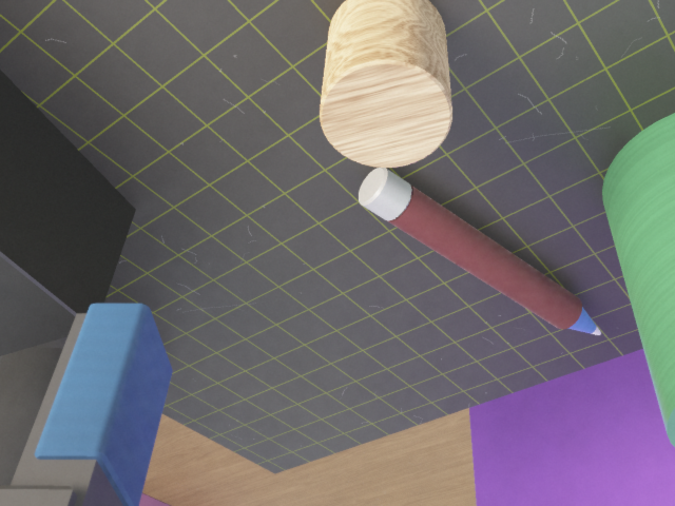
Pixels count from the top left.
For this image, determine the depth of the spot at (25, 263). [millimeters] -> 242 mm
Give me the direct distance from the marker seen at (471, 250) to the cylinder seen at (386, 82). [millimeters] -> 108 mm
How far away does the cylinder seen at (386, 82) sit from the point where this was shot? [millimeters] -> 200 mm
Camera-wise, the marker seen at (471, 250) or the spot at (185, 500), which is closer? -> the marker seen at (471, 250)
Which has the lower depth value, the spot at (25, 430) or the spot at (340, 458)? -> the spot at (25, 430)
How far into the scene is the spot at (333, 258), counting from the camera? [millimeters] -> 321 mm
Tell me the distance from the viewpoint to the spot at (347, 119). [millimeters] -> 210 mm
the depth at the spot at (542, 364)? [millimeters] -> 374 mm
